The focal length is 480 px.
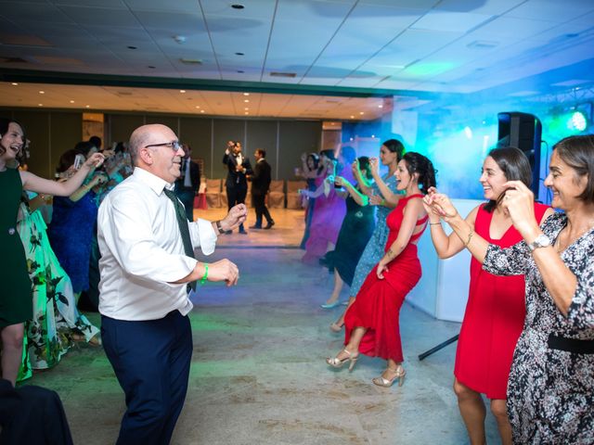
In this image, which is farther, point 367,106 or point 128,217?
point 367,106

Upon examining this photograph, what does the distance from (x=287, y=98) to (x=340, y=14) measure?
6.87m

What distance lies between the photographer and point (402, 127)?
10.7 metres

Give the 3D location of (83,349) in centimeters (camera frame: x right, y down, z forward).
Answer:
(-160, 96, 360)

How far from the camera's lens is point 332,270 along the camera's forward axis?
5969mm

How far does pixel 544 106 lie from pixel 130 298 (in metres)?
8.91

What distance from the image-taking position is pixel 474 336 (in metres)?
2.09

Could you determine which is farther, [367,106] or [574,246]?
[367,106]

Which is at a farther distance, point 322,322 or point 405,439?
point 322,322

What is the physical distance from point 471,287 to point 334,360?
52.1 inches

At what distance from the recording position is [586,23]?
16.4 feet

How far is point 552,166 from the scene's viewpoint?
4.97ft

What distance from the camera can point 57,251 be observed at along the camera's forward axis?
3740 mm

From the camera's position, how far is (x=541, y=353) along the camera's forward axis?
1.53 metres

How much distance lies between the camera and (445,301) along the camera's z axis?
4.56 metres

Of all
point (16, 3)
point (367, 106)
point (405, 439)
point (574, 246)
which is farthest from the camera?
point (367, 106)

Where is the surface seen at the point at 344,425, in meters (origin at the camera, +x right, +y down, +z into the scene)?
(0.26, 1.12, 2.63)

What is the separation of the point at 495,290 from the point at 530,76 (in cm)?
725

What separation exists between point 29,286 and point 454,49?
18.6ft

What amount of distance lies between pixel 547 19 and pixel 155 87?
7015 mm

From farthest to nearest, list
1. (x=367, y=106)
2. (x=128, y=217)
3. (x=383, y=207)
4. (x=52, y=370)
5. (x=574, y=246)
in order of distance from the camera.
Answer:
(x=367, y=106) → (x=383, y=207) → (x=52, y=370) → (x=128, y=217) → (x=574, y=246)

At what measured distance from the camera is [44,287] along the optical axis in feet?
10.2

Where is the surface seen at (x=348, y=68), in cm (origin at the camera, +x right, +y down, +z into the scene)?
(82, -245, 757)
